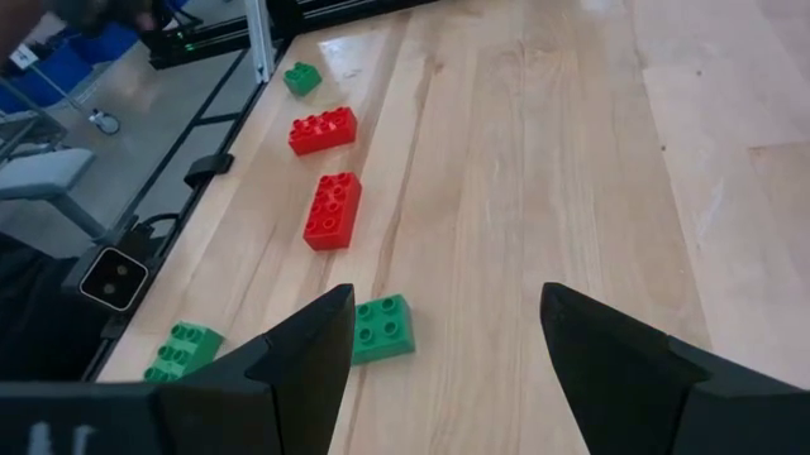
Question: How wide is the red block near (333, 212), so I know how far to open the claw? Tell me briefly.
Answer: Something like 35 mm.

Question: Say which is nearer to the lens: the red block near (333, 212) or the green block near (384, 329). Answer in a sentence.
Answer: The green block is closer.

